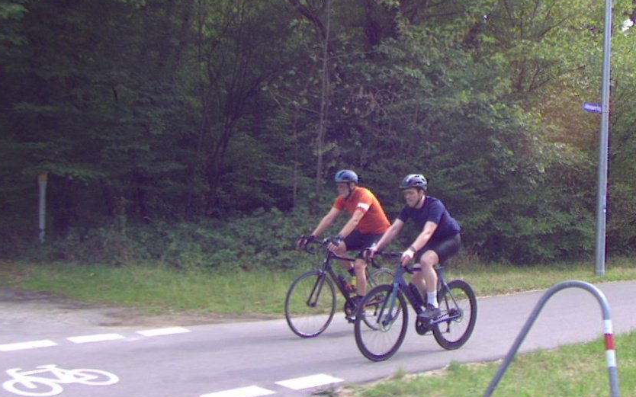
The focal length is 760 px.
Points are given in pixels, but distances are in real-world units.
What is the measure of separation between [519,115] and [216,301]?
694cm

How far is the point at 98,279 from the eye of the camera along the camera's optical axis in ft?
37.7

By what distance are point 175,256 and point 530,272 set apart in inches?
241

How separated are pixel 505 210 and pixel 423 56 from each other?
3.44 metres

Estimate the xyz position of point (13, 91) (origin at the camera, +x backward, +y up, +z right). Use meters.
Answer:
(-15.94, 2.14, -6.35)

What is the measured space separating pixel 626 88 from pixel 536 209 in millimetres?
4006

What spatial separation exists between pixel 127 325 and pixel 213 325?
939 millimetres

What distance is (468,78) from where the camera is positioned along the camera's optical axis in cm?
1447

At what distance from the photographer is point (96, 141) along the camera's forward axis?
15.1 meters

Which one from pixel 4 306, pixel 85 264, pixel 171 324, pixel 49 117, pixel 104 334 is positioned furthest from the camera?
pixel 49 117

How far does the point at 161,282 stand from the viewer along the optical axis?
36.4 feet

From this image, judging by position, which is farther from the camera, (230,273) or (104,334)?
(230,273)

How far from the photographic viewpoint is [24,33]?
1479 centimetres

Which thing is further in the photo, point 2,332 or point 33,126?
point 33,126

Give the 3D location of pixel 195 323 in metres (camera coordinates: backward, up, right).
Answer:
(-8.46, -1.34, -1.37)

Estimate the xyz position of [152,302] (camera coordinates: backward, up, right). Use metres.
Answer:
(-9.74, -1.29, -2.12)

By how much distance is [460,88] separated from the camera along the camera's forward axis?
1414 cm

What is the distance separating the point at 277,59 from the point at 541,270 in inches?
355

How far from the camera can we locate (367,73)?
1757 cm

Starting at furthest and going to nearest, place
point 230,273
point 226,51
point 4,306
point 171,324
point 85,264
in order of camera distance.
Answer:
point 226,51, point 85,264, point 230,273, point 4,306, point 171,324

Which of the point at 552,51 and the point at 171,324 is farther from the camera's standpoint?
the point at 552,51

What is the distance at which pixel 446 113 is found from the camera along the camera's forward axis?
573 inches

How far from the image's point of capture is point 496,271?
13575mm
